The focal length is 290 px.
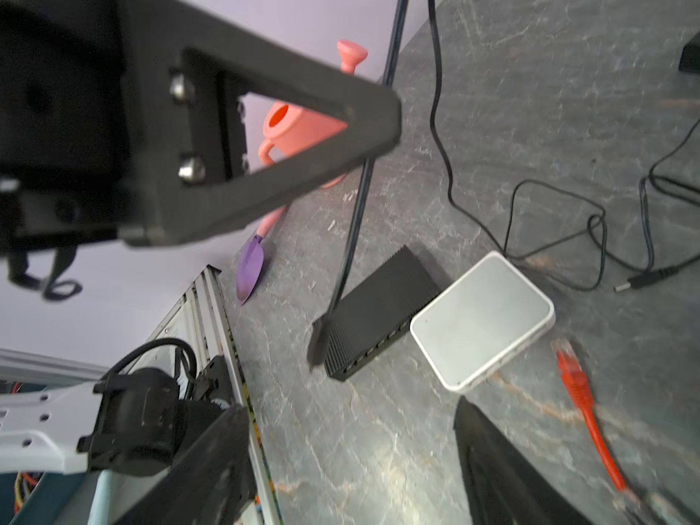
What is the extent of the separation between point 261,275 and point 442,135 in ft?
1.122

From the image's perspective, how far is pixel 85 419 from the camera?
0.280 m

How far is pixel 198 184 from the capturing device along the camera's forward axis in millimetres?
90

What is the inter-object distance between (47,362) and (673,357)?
33.30 inches

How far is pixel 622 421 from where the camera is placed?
19.5 cm

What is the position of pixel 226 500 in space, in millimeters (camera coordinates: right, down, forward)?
(-32, 58, 80)

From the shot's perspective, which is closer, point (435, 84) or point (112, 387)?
point (112, 387)

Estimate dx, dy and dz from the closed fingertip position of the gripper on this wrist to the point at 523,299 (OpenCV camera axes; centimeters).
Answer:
(13.8, -2.0, 13.9)

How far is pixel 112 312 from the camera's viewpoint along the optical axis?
1.874ft

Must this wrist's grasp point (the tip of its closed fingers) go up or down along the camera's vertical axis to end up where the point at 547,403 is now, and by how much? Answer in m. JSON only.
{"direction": "down", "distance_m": 0.050}

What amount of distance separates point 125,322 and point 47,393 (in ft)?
1.149

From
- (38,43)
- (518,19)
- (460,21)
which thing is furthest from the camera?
(460,21)

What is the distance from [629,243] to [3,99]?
1.105ft

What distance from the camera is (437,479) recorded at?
0.241 metres

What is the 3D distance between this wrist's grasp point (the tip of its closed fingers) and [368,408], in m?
0.222

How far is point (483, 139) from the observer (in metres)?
0.345

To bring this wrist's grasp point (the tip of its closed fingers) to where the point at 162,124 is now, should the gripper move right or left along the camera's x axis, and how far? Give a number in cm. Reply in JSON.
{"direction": "left", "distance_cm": 5.3}

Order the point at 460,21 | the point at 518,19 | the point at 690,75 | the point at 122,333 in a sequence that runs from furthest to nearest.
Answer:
1. the point at 122,333
2. the point at 460,21
3. the point at 518,19
4. the point at 690,75

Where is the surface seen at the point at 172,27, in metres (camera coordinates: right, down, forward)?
(-0.049, -0.061, 0.079)

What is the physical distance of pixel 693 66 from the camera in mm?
241

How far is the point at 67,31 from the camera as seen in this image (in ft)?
0.223

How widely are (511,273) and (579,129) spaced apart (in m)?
0.163

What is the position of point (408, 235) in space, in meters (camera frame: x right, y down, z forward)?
(0.071, -0.031, 0.353)

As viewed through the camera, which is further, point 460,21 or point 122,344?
point 122,344

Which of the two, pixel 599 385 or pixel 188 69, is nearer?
pixel 188 69

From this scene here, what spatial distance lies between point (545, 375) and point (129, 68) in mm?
287

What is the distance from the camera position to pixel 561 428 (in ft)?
0.690
